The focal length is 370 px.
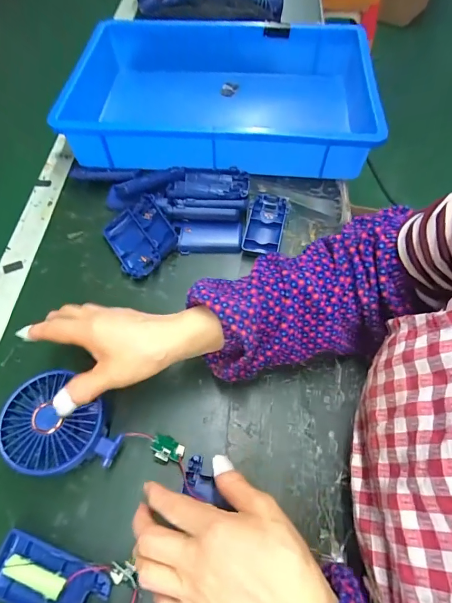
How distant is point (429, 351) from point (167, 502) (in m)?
0.210

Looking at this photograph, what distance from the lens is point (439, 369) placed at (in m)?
0.228

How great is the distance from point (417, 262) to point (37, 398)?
34.5 centimetres

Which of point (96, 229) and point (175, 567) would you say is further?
point (96, 229)

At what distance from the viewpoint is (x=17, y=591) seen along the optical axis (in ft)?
0.941

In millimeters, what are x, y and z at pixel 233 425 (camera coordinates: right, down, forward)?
(7, 120, 360)

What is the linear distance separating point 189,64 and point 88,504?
2.207ft

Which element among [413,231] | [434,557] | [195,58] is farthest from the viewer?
[195,58]

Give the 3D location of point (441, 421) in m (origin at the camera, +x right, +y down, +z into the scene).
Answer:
(0.126, 0.070, 0.216)

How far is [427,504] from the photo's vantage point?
20.6cm

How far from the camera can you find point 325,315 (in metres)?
0.321

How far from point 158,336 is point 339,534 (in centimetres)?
22.8

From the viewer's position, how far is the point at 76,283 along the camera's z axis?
445 millimetres

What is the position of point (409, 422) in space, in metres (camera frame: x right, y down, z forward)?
(0.116, 0.076, 0.233)

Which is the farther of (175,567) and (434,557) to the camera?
(175,567)

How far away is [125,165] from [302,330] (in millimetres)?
359

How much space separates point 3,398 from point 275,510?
284 millimetres

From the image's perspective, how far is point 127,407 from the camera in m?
0.354

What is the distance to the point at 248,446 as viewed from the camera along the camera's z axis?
34.9 cm

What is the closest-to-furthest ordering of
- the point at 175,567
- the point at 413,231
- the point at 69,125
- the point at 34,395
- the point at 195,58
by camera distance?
the point at 175,567 < the point at 413,231 < the point at 34,395 < the point at 69,125 < the point at 195,58

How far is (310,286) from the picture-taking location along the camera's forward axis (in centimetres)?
31.6

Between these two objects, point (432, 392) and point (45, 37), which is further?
point (45, 37)

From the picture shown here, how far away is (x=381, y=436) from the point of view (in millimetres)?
253
